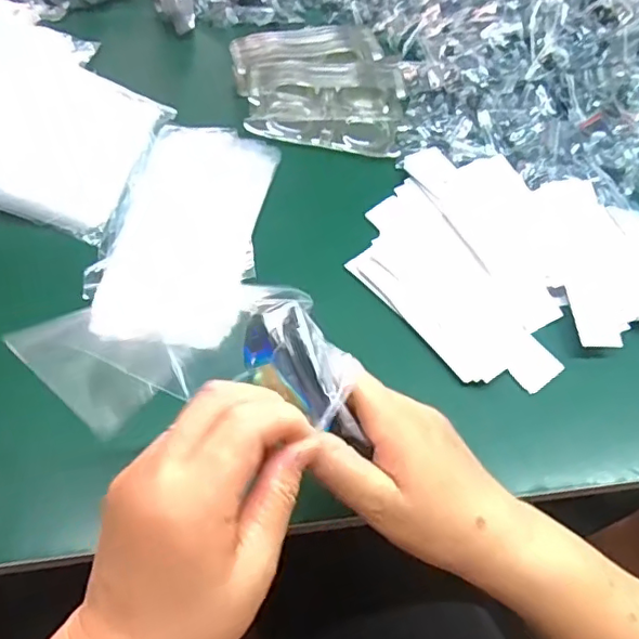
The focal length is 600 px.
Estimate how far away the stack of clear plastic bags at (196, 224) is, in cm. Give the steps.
Endpoints: (221, 128), (164, 343)
Actual span: about 19.1 cm
Span in the image = sqrt((221 - 164)^2 + (343 - 128)^2) = 222 px
Depth = focal length * actual span / span in the image = 600 * 19.1 / 222 = 51.6 cm
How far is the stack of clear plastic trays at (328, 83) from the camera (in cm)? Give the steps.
Endpoints: (237, 91), (404, 91)
Actual span: about 17.0 cm
Span in the image = 404 - 237 = 167 px
Depth = focal length * actual span / span in the image = 600 * 17.0 / 167 = 61.1 cm
